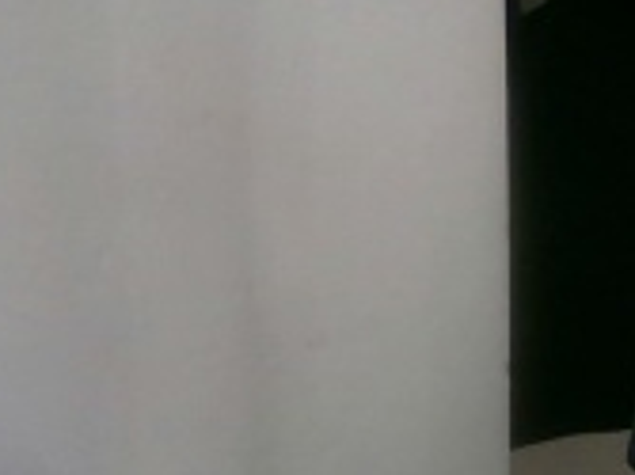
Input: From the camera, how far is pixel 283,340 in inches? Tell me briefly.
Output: 10.9 inches or so.
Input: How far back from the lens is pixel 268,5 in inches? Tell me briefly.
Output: Depth: 9.9 inches.
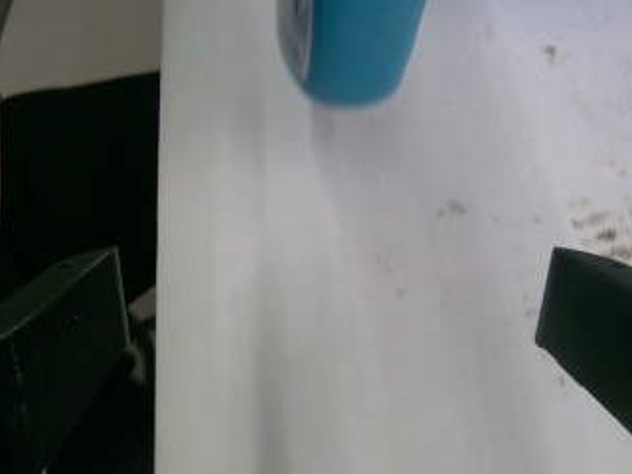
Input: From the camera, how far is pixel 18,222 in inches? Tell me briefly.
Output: 12.3 inches or so.
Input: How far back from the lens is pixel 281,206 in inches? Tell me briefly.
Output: Depth: 9.3 inches.
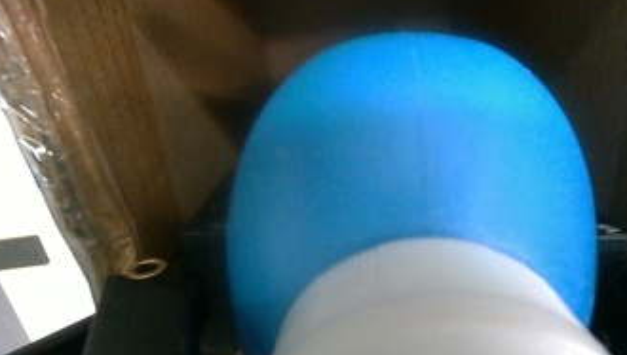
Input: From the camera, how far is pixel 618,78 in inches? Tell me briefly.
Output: 3.2 inches or so.
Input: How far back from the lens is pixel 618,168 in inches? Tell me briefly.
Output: Depth: 2.9 inches.
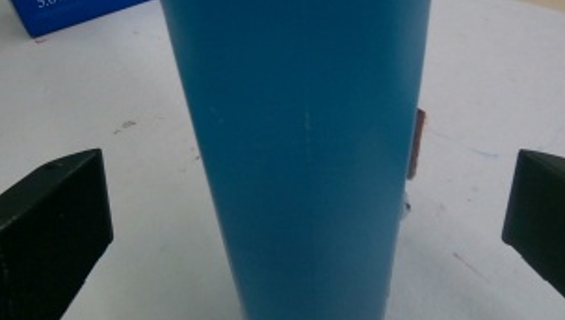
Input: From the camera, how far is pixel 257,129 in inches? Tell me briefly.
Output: 2.5 inches or so.
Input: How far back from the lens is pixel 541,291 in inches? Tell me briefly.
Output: Depth: 6.6 inches.
